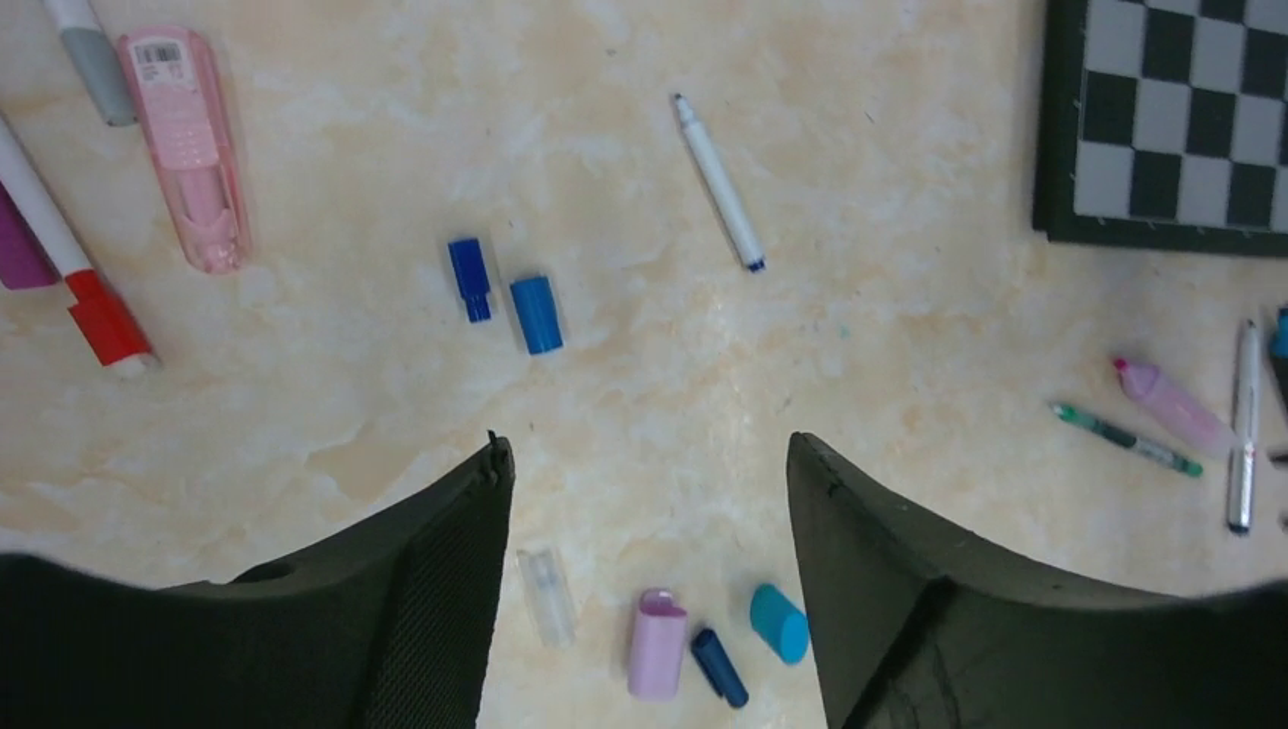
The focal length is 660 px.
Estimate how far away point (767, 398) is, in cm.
31.4
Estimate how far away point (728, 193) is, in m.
0.293
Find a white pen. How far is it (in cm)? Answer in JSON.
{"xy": [740, 228], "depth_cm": 29.5}
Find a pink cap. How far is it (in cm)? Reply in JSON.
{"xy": [659, 638], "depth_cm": 28.8}
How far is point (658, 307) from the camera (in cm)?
29.6
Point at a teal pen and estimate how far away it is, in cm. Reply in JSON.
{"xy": [1156, 451], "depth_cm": 37.5}
